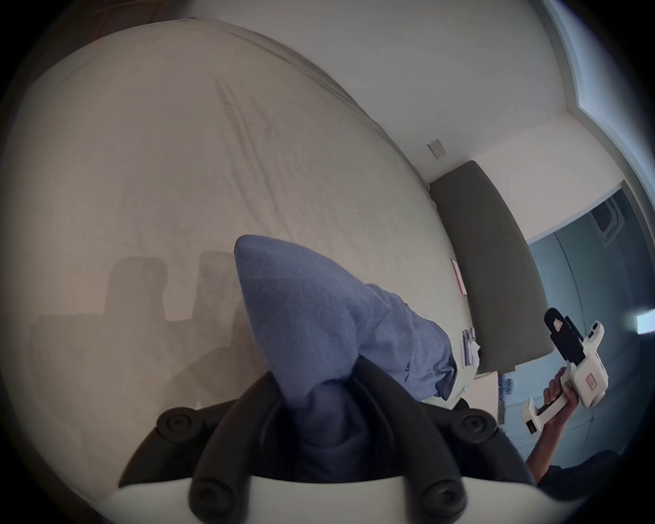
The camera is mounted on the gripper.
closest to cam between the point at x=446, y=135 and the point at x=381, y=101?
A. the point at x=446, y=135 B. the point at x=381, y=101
B.
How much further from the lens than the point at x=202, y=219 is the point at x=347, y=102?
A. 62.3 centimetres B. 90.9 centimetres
A.
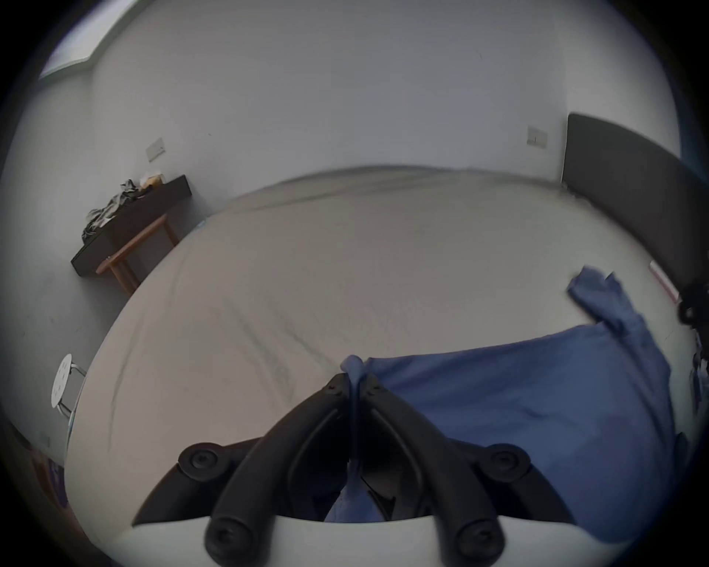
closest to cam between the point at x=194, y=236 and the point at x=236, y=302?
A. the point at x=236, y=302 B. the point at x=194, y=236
A.
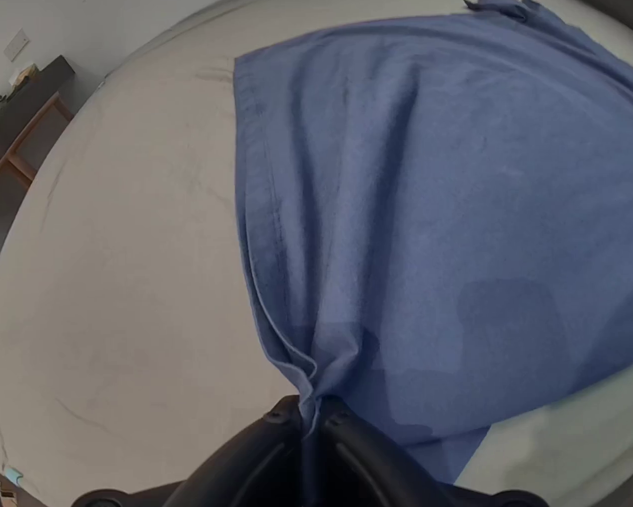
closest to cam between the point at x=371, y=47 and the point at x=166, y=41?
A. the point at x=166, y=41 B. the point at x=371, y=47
B.
